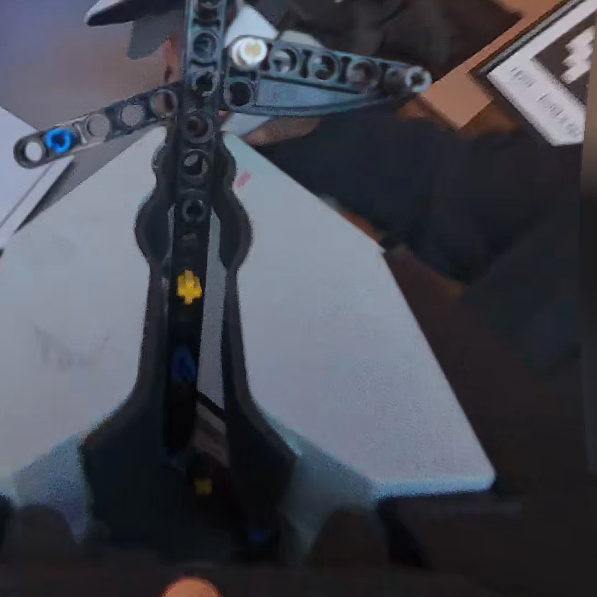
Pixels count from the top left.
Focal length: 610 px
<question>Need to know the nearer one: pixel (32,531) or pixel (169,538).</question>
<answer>Pixel (32,531) sits closer.</answer>
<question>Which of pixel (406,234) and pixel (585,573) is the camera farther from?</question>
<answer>My answer is pixel (406,234).</answer>
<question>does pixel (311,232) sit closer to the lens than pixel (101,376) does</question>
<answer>no</answer>
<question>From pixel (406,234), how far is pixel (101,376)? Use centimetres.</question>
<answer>My estimate is 48.1 centimetres.</answer>
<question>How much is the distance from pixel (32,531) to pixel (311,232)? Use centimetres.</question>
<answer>Just about 5.9 centimetres.</answer>
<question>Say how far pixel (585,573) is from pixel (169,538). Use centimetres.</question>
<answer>The distance is about 14.8 centimetres.</answer>
